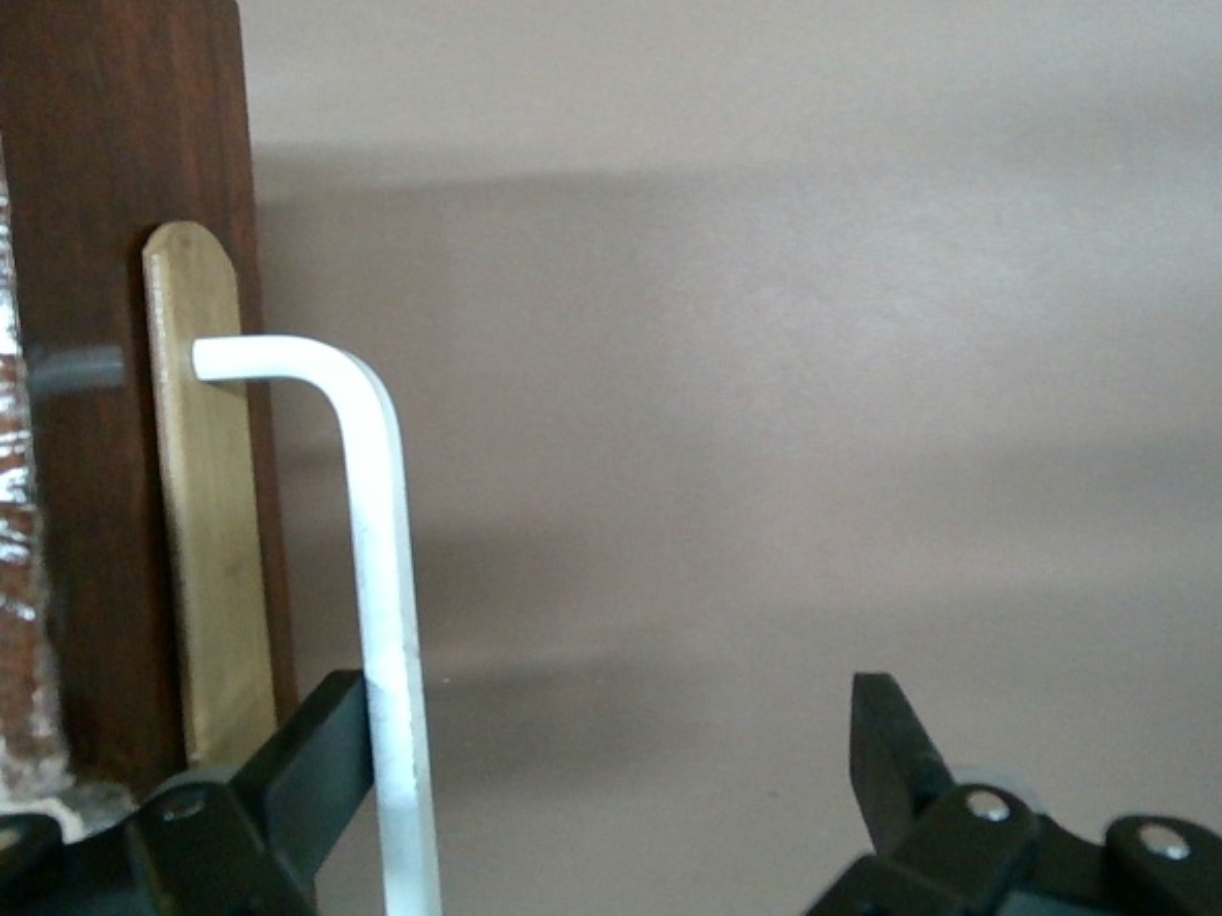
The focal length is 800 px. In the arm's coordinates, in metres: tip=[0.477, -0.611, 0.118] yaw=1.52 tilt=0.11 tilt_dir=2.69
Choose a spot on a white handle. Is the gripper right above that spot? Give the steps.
White handle: pixel (222, 358)
Spot straight below the gripper: (625, 607)
Gap right in the image ≈ -0.069 m
Gap up in the image ≈ 0.076 m
Image right, in the arm's axes = (cos(yaw), sin(yaw)) = (cos(1.52), sin(1.52)) = (0.051, 0.999)
Image up, in the arm's axes = (-sin(yaw), cos(yaw)) = (-0.999, 0.051)
Move = gap right × image right + gap up × image up = -0.069 × (0.051, 0.999) + 0.076 × (-0.999, 0.051) = (-0.079, -0.065) m
Goal = tip + move = (0.477, -0.611) + (-0.079, -0.065) = (0.398, -0.676) m
Distance to move = √((-0.079)² + (-0.065)²) = 0.102 m
Lined up (within 0.02 m)? 0.102 ≥ 0.02, so no
